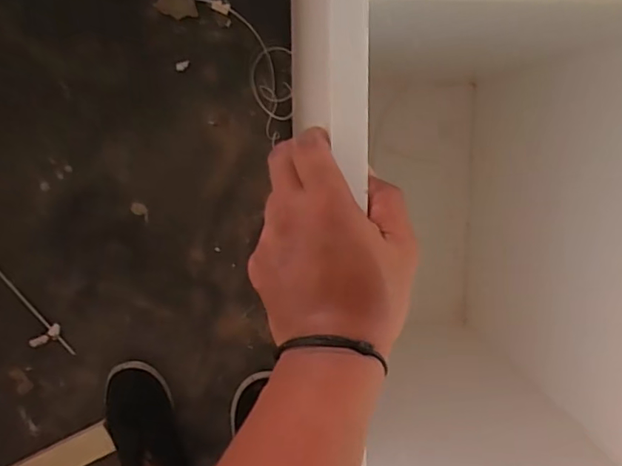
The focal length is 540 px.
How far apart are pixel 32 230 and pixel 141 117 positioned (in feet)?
0.821

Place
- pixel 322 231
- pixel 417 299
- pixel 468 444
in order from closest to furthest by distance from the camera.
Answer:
pixel 322 231 < pixel 468 444 < pixel 417 299

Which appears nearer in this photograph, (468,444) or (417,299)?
(468,444)

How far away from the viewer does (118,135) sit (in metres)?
0.838

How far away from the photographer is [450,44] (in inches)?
31.84

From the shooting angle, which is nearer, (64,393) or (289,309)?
(289,309)

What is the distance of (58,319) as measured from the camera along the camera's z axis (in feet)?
2.920

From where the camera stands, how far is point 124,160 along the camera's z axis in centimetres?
84.3

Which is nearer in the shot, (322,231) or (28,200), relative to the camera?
(322,231)

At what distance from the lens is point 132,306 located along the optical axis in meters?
0.891

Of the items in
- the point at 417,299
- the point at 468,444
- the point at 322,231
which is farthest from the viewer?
the point at 417,299

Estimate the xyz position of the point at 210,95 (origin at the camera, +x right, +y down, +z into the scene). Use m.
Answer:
(-0.153, -0.211, 0.829)

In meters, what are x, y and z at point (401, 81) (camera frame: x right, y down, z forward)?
(0.136, -0.227, 0.803)

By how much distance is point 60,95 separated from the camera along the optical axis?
32.76 inches

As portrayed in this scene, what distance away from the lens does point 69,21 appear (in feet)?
2.683

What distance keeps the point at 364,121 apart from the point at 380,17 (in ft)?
1.794

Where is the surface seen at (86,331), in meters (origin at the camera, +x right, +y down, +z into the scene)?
(-0.370, 0.163, 0.902)

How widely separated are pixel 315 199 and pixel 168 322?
0.695 m

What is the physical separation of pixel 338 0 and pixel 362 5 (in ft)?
0.042

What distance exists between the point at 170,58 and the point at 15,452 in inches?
28.35

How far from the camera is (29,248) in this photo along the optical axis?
2.835 ft

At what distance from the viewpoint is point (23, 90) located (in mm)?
842

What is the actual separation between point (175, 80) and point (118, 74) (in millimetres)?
87
